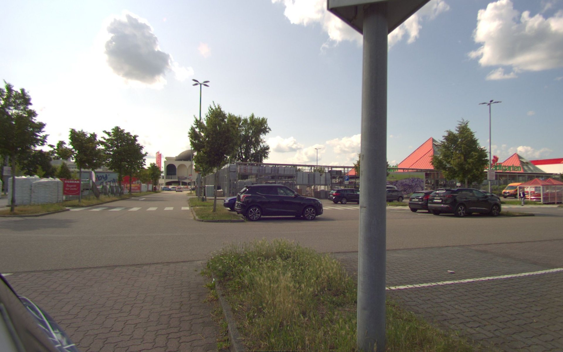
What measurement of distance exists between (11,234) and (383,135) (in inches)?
415

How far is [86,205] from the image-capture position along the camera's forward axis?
64.3 ft

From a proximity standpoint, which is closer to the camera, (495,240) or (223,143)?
(495,240)

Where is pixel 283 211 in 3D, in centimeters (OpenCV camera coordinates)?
(27, 158, 1301)

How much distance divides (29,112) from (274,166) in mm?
29454

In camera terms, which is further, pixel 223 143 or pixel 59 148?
pixel 59 148

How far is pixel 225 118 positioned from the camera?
15.4 m

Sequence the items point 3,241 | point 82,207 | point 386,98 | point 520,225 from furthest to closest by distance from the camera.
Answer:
point 82,207 > point 520,225 > point 3,241 > point 386,98

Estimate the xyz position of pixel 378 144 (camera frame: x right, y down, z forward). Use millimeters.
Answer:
(806, -239, 2319)

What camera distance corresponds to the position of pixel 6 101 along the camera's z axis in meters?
12.3

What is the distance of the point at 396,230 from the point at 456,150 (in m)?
13.3

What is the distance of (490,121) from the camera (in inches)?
1451

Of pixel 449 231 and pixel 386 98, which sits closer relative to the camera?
pixel 386 98

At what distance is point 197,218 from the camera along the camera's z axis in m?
13.1

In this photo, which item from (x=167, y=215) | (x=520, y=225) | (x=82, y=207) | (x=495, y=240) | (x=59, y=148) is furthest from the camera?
(x=59, y=148)

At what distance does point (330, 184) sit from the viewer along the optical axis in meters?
43.0

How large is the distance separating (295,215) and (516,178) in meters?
76.0

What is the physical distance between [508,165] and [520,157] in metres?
3.15

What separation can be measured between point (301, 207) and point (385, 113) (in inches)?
442

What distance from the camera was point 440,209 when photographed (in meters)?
16.5

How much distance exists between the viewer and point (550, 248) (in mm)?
7682

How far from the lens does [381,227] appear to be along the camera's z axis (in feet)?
36.8

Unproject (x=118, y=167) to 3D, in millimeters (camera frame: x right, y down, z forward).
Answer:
(-17572, -823, 32349)
